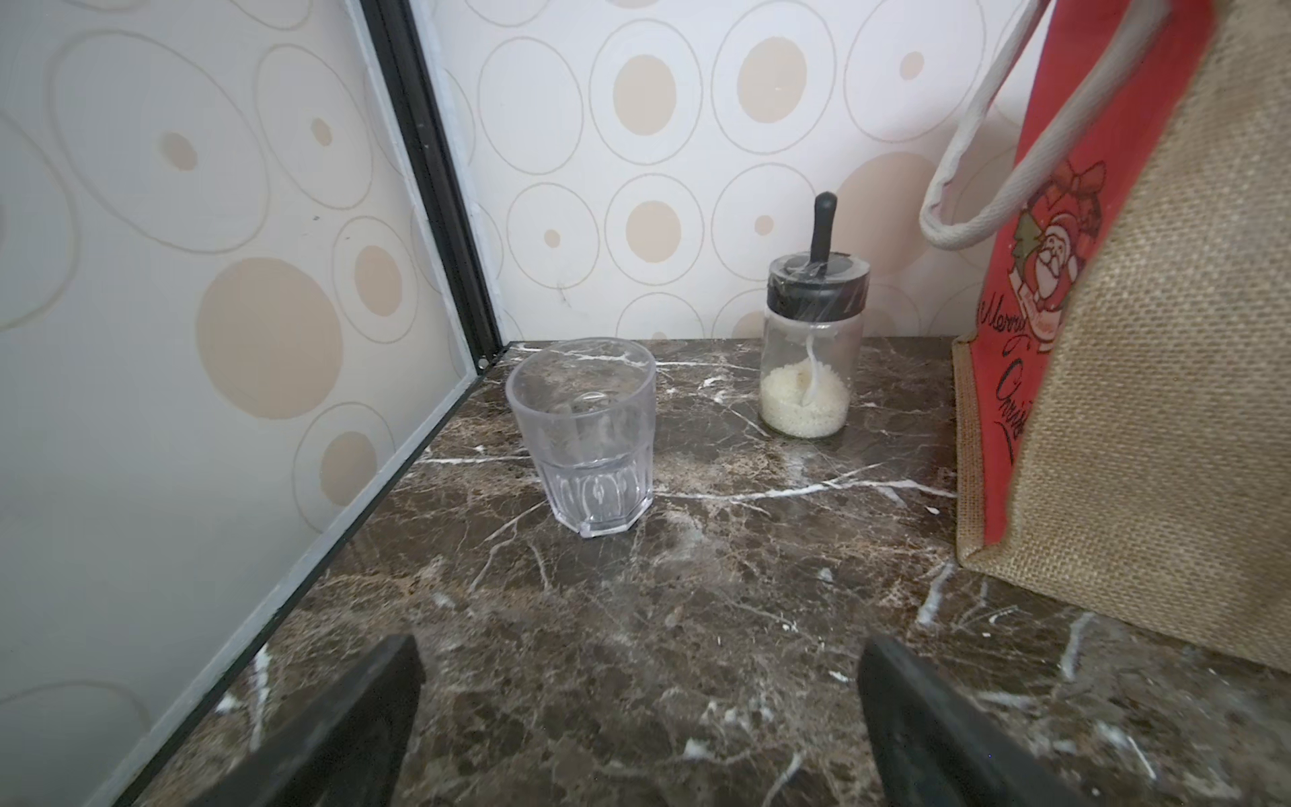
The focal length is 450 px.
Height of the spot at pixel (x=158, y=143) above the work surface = 21.2 cm
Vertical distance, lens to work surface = 20.8 cm
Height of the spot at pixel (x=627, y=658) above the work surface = 0.0 cm
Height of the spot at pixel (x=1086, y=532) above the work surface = 3.9 cm
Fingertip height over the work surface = 11.5 cm
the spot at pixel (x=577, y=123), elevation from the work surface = 19.1 cm
